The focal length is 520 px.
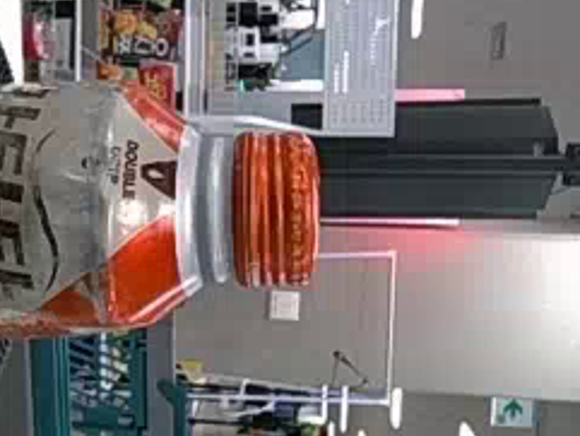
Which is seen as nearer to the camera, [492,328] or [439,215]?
[439,215]

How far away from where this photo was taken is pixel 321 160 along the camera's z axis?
1.454 m

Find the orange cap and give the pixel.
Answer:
(277, 210)

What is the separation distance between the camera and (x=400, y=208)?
158.2 centimetres

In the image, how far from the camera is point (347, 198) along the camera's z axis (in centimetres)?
155.7

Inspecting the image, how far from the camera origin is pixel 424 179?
1524mm

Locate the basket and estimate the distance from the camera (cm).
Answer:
(109, 415), 52.4 cm

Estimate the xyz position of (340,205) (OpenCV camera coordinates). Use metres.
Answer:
(0.141, -0.036, 1.574)

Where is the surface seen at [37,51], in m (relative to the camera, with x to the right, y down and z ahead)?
(-0.697, -0.462, 1.345)

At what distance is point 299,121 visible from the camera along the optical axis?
1.564m

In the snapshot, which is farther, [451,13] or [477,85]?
[451,13]

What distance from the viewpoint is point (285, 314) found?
2297 millimetres

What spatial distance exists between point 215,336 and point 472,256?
113.2 cm

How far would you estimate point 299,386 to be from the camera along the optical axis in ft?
7.648

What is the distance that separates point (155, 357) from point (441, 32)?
5.471 metres

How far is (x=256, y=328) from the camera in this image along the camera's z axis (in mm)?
2304

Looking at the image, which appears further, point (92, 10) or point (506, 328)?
point (506, 328)

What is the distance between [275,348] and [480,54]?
3.187 meters

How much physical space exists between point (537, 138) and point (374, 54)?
496mm
